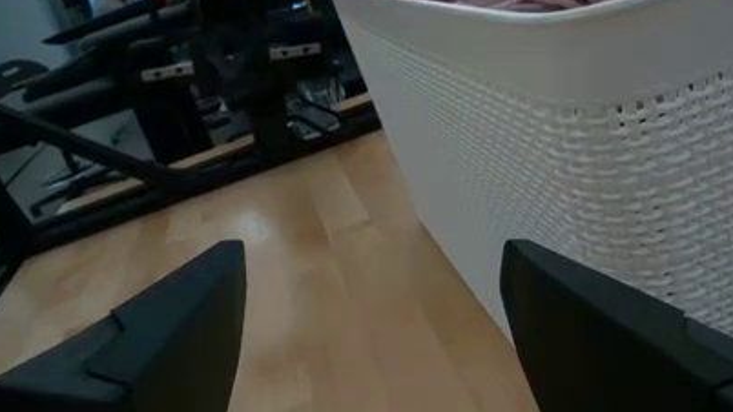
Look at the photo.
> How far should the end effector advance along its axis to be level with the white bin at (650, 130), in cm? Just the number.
6.6
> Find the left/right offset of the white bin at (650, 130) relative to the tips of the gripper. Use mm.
86 to the right
